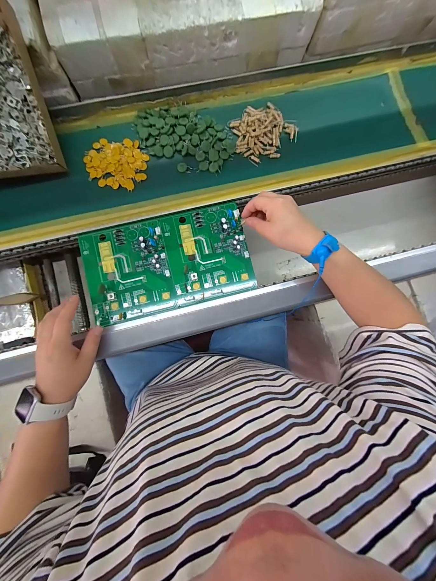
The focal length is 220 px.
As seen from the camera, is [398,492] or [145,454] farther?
[145,454]

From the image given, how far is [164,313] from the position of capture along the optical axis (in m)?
0.371

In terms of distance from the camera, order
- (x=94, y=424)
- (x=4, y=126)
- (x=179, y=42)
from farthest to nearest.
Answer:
(x=94, y=424) > (x=179, y=42) > (x=4, y=126)

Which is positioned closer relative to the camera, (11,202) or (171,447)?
(171,447)

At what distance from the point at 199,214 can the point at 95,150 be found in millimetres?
208

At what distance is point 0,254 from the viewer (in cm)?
36.8

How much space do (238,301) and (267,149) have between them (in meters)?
0.278

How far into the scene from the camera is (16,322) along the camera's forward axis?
0.432 m

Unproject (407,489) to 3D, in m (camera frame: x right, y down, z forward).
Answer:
(0.147, 0.154, 0.172)

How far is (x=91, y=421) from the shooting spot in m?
0.559

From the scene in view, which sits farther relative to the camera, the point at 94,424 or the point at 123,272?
the point at 94,424

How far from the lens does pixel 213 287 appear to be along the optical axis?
383 mm

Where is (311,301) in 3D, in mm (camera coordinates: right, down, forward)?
(161, 19, 381)

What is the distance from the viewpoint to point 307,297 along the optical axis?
37.7cm

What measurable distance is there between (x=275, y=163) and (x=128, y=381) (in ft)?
1.767

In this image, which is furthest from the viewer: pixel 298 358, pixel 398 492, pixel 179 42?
pixel 298 358

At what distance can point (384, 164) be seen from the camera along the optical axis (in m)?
0.406

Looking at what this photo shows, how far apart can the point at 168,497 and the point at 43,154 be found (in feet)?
1.601

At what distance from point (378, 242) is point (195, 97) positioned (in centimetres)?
50.2

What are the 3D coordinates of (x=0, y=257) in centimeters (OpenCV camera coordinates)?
(-37.0, -5.7, 37.7)

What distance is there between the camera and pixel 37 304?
0.433m

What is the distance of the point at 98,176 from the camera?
37.9 centimetres

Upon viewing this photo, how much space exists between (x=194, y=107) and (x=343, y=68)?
11.55 inches
